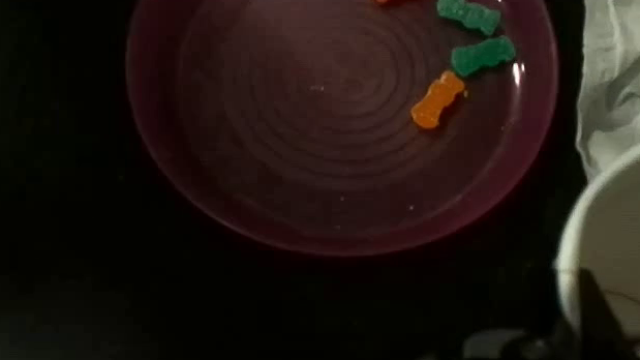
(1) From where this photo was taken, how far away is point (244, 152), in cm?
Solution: About 34.0cm.
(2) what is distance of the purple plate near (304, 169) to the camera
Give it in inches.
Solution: About 13.2in.
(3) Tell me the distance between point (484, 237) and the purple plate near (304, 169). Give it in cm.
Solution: About 8.4cm.
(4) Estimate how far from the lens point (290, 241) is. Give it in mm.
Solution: About 314mm.
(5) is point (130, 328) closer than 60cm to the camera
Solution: Yes.
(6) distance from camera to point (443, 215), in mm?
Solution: About 321mm.
